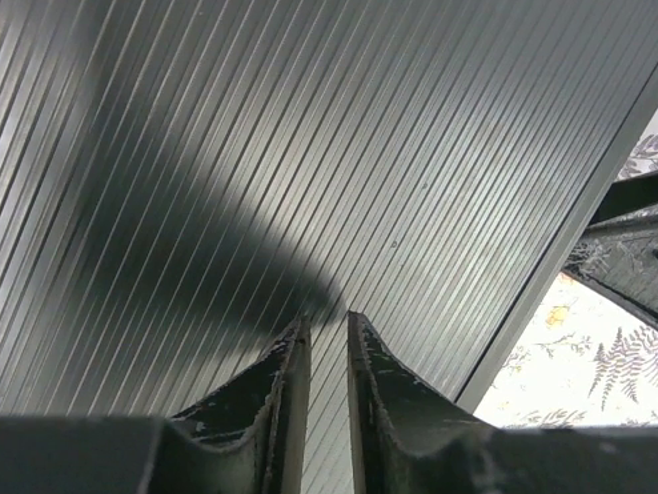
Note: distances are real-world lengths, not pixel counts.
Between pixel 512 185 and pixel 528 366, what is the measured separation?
0.226 metres

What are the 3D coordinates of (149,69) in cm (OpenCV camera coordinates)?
(-3.8, -3.8, 11.3)

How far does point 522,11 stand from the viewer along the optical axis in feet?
0.469

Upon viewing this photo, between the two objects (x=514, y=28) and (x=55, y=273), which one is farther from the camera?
(x=514, y=28)

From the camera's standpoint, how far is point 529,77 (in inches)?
5.97

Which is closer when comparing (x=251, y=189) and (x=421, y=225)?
(x=251, y=189)

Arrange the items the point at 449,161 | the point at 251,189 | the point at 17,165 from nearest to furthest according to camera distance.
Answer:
the point at 17,165
the point at 251,189
the point at 449,161

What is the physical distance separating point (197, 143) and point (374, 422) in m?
0.078

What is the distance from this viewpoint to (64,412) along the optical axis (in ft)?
0.439

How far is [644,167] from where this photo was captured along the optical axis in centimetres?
32.8

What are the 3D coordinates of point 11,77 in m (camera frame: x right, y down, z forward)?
(-0.063, -0.033, 0.103)

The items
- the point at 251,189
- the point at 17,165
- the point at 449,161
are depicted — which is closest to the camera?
the point at 17,165

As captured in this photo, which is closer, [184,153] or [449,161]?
[184,153]

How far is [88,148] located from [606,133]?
155 millimetres

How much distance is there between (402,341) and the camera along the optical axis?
16.7cm

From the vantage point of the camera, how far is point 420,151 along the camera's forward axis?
14.6cm

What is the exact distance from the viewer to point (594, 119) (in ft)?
0.545

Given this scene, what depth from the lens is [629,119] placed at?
171 mm

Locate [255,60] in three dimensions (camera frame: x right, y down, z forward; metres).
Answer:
(-0.017, -0.043, 0.120)

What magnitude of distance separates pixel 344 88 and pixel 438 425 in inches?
3.45

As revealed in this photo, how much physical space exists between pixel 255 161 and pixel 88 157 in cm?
3.7

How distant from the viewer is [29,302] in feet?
0.391

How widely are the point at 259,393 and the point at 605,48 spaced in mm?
146
